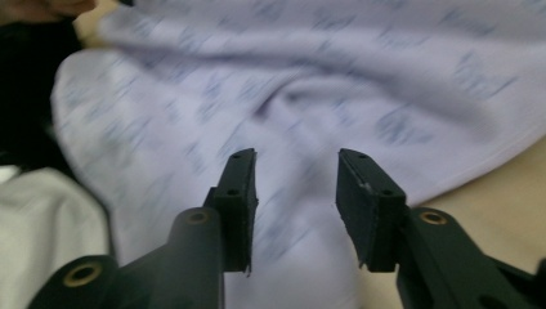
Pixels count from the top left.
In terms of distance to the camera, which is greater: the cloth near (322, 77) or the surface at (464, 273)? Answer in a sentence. Ranking the cloth near (322, 77) and the surface at (464, 273) by depth, the farther comes out as the cloth near (322, 77).
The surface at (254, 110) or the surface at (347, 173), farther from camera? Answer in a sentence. Of the surface at (254, 110) and the surface at (347, 173), the one with the larger depth is the surface at (254, 110).
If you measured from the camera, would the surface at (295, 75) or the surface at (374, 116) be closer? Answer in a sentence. Between the surface at (295, 75) and the surface at (374, 116), the one closer to the camera is the surface at (374, 116).
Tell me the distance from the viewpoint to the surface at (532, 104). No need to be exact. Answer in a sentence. As far as I can tell, the surface at (532, 104) is 16 cm from the camera.
